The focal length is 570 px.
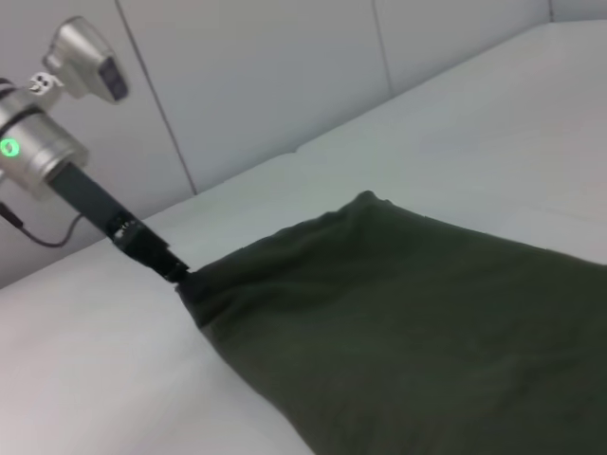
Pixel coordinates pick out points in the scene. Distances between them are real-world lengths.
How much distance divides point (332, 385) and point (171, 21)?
1.967ft

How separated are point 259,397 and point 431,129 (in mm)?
523

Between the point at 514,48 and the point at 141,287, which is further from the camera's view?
the point at 514,48

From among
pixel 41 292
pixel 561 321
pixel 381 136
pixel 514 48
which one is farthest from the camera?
pixel 514 48

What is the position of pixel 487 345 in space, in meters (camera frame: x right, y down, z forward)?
(0.114, 0.074, 0.369)

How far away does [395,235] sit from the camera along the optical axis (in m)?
0.557

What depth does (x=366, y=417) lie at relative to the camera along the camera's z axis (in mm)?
345

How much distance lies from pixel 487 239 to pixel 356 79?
0.553m

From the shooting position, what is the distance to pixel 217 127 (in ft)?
2.861

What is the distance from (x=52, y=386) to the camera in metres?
0.503

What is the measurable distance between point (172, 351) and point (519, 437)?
11.66 inches

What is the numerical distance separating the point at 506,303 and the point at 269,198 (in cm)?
41.1

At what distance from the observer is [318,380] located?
0.389 m

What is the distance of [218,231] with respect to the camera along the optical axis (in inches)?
27.81

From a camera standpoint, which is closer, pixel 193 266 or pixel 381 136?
pixel 193 266

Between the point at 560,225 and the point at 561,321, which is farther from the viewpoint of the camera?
the point at 560,225

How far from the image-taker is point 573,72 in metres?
0.831

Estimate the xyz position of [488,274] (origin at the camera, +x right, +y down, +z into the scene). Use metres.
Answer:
(0.139, 0.034, 0.444)

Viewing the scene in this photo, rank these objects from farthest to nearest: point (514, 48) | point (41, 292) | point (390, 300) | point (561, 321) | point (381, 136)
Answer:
point (514, 48)
point (381, 136)
point (41, 292)
point (390, 300)
point (561, 321)

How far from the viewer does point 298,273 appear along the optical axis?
1.762 ft

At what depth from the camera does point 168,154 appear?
846 mm

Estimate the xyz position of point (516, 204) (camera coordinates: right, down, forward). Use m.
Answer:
(0.192, -0.024, 0.534)

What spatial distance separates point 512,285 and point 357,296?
124 mm
